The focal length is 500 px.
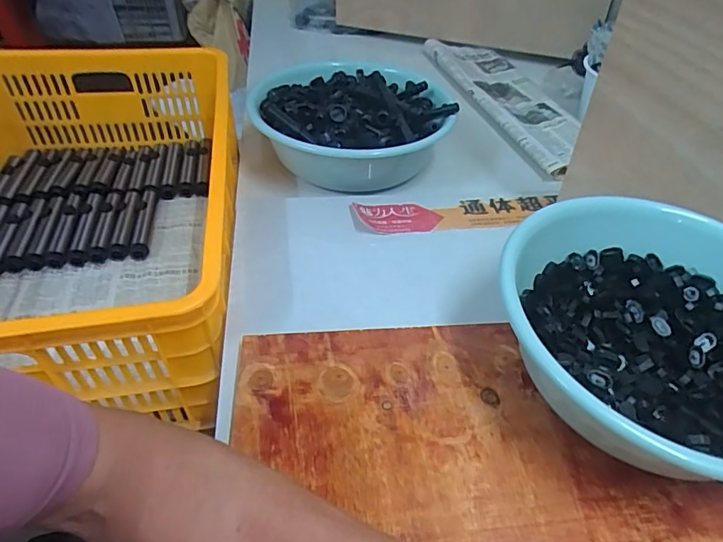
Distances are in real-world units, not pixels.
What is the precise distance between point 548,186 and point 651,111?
0.26 meters

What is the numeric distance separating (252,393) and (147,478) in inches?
4.89

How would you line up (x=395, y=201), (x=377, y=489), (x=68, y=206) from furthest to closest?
(x=68, y=206) → (x=395, y=201) → (x=377, y=489)

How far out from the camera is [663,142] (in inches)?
19.79

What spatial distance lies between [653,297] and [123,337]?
51.6 centimetres

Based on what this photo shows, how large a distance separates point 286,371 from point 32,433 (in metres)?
0.20

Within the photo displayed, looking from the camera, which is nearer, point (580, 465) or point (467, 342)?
point (580, 465)

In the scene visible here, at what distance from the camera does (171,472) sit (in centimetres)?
33.1

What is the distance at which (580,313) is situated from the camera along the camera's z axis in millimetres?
496

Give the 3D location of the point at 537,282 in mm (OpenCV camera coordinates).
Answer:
(183, 12, 506)

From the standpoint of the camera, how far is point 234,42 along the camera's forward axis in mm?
1674

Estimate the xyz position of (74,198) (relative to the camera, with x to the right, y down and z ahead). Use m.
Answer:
(-0.442, -0.112, 0.809)

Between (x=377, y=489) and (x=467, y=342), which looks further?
(x=467, y=342)

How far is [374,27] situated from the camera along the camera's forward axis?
46.64 inches

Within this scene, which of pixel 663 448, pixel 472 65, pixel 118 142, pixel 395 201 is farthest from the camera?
pixel 472 65

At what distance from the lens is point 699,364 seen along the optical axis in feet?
1.48

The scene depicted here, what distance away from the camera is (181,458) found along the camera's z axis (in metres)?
0.34

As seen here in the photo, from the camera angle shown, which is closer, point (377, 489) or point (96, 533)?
point (96, 533)

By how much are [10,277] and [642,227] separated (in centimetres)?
80.4

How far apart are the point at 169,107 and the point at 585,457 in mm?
839

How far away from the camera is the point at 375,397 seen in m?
0.44

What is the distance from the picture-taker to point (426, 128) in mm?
708

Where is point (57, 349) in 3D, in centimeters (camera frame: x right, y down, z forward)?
(-27.4, 7.1, 47.3)
